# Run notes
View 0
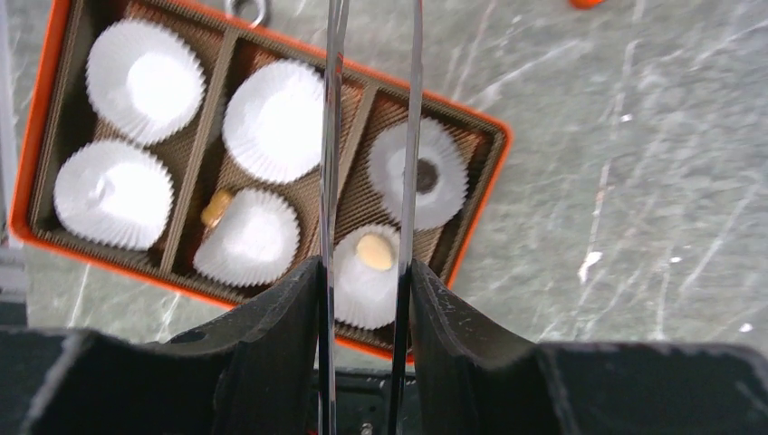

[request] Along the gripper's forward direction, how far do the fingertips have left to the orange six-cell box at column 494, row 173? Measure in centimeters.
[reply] about 12.3 centimeters
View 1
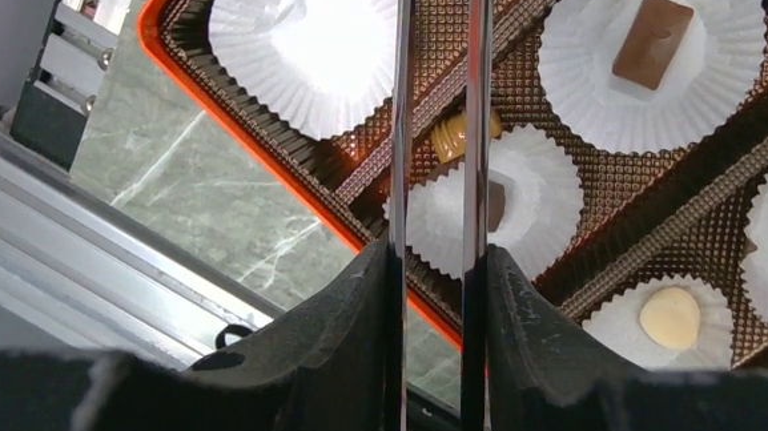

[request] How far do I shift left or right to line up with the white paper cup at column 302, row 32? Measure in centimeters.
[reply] 7.0 centimeters left
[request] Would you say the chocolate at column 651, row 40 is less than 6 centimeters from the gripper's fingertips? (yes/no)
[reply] no
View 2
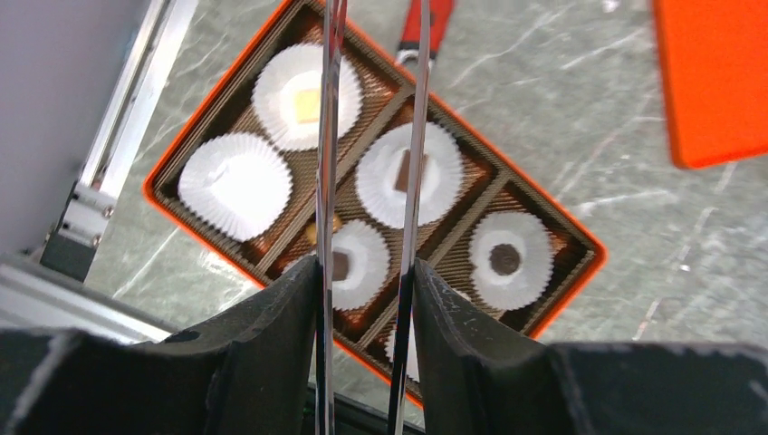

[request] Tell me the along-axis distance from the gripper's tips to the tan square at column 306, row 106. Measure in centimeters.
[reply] about 19.2 centimeters
